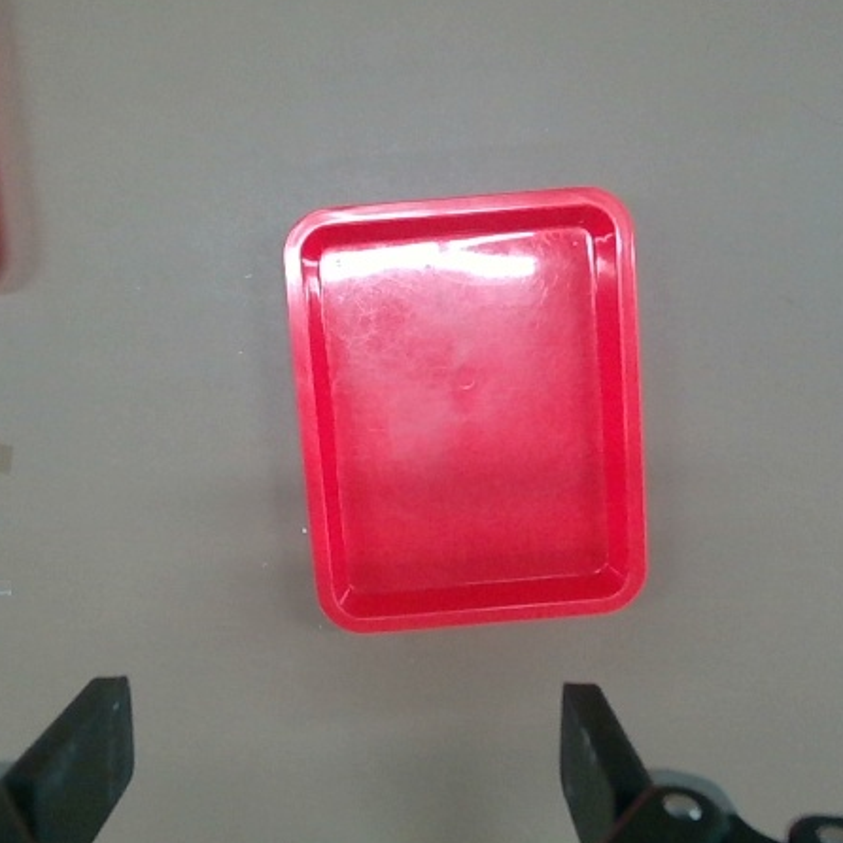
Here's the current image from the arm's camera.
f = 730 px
For the fingertips to be even with the plain red tray at (465, 326), the arm must advance 17.0 in.
Seen from the wrist camera, the plain red tray at (465, 326) sits off the gripper axis vertically, at 3.7 in up.
